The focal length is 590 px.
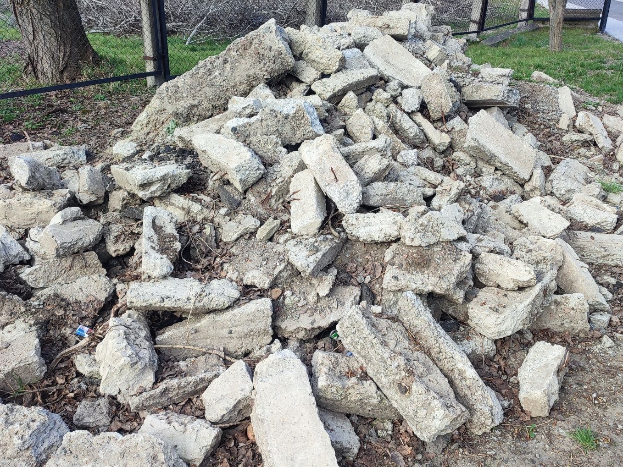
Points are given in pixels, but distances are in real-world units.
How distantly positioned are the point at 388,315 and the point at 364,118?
2.08m

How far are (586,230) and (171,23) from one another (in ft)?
30.2

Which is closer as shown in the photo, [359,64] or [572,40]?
[359,64]

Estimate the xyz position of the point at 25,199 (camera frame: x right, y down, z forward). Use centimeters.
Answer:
(-207, -25, 430)

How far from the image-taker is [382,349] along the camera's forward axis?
10.8 ft

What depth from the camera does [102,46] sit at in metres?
9.98

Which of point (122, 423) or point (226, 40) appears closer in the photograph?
point (122, 423)

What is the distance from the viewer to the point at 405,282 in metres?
3.78

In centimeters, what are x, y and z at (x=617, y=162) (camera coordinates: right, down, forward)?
(331, -76, 640)

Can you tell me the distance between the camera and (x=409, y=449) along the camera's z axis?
125 inches

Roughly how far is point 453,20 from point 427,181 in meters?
11.2

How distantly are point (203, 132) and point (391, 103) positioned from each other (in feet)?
6.19

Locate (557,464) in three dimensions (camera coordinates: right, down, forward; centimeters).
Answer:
(129, 121, 310)

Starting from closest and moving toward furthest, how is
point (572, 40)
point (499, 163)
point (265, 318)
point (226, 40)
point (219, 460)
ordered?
point (219, 460), point (265, 318), point (499, 163), point (226, 40), point (572, 40)

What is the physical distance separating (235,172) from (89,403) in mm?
1809

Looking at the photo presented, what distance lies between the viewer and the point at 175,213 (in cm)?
434

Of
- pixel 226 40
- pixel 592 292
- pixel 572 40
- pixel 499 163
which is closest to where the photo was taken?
pixel 592 292

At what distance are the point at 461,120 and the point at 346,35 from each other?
1.62 meters

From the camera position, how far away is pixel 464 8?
1552cm

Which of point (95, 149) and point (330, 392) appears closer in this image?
point (330, 392)

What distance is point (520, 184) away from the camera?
555cm

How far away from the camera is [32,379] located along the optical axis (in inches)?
134

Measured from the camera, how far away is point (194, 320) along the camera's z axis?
3.68 meters
